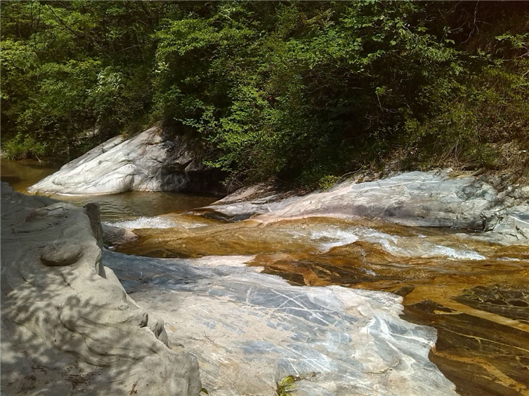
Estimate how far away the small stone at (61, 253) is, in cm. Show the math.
Edges: (40, 254), (83, 252)
True size ≈ 28.9 cm
Apparent size = √((83 - 40)² + (254 - 252)²) = 43 px
Focal length ≈ 460 px
Distance = focal length × true size / apparent size = 460 × 28.9 / 43 = 309.2 cm
